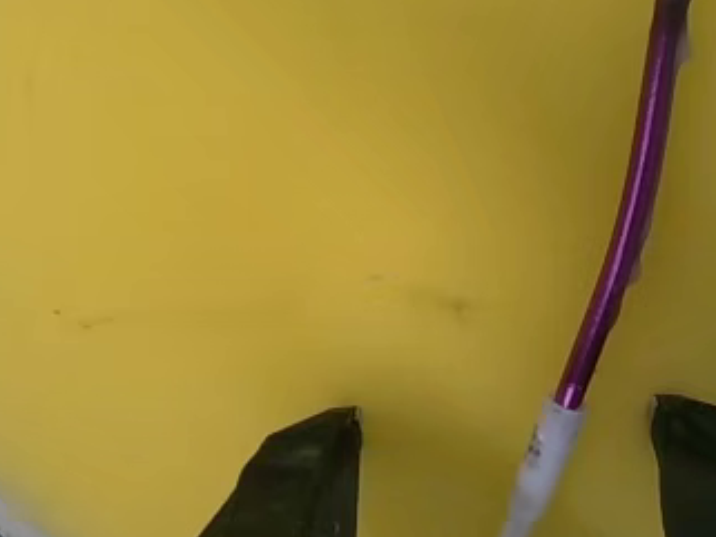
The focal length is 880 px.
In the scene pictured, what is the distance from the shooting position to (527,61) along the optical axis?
0.087 metres

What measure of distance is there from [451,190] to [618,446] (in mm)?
34

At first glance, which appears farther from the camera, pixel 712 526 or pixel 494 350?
pixel 494 350

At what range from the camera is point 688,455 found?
0.257 ft

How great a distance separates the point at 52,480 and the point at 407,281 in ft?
0.194

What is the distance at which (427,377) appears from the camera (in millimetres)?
98

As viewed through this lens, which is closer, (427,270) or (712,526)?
(712,526)

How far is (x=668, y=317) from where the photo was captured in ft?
0.293

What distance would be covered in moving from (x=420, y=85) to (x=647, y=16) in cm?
2.3

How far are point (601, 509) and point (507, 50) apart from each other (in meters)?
0.052

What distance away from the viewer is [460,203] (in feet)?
0.304

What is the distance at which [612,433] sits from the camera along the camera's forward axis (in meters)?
0.094

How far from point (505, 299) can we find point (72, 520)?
0.069 meters

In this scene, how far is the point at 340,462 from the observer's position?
83 mm

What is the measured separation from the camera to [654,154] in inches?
3.25

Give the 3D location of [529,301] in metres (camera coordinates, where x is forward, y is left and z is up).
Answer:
(0.093, -0.019, -0.004)

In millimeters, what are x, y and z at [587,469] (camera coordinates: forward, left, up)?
(96, -26, -23)

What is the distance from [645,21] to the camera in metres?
0.082

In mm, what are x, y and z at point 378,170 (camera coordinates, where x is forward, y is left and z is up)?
(94, -2, 10)

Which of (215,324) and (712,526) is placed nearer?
(712,526)
